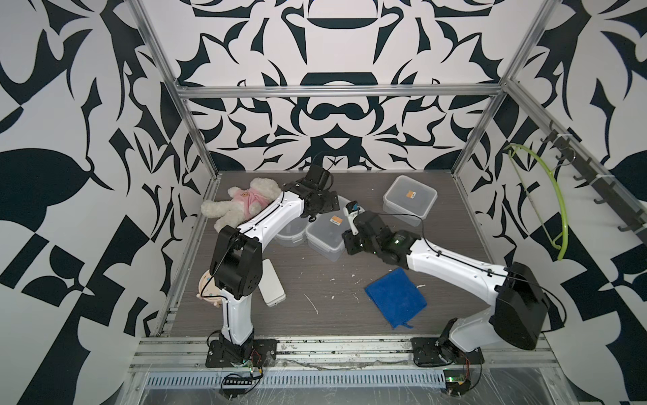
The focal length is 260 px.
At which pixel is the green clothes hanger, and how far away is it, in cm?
(555, 245), 70.9 cm
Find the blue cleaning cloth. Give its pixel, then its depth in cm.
(397, 297), 85.1 cm
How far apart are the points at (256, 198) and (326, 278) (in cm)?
41.0
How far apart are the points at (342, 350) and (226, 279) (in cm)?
46.0
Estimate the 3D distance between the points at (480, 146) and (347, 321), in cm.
89.9
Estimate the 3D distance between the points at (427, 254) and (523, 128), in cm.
67.0
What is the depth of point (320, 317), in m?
0.82
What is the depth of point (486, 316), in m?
0.53
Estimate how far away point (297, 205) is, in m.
0.62
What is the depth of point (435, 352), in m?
0.75
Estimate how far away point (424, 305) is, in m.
0.82
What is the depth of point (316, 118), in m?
1.06
